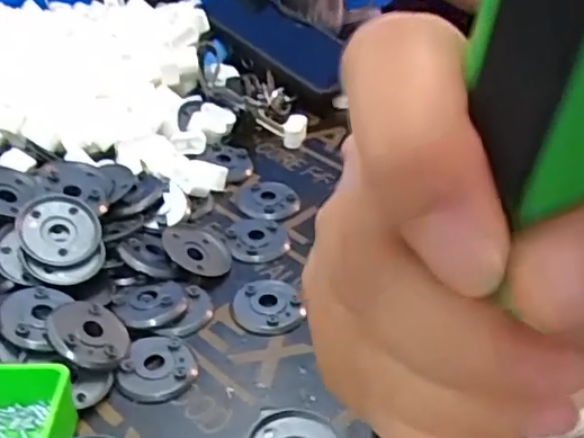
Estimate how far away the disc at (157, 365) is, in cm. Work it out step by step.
Edges: (116, 373), (198, 373)
True span ≈ 4.2 cm
Span in the image = 198 - 116 = 82 px
Focal length ≈ 640 px
Depth = focal length * true span / span in the image = 640 * 4.2 / 82 = 32.8 cm
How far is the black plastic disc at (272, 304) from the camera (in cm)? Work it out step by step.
Edges: (230, 309), (304, 309)
True span ≈ 4.2 cm
Span in the image = 304 - 230 = 74 px
Depth = focal length * true span / span in the image = 640 * 4.2 / 74 = 36.3 cm
